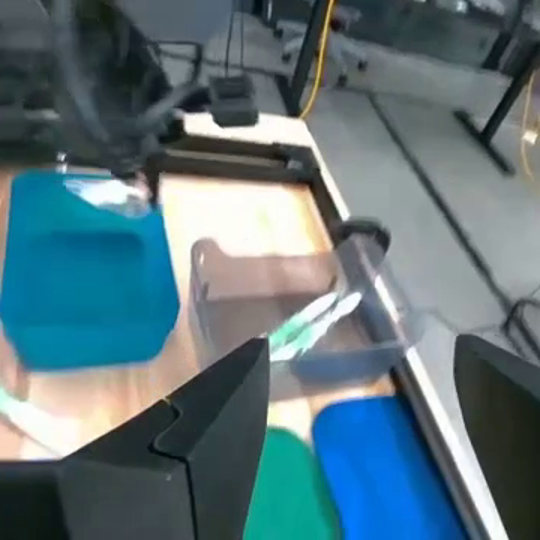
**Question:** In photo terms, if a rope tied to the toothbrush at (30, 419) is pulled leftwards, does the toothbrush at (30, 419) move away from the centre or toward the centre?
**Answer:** Away from the centre

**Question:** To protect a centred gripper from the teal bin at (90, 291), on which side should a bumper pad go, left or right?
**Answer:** Left

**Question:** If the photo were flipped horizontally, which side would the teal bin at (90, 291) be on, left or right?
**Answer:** Right

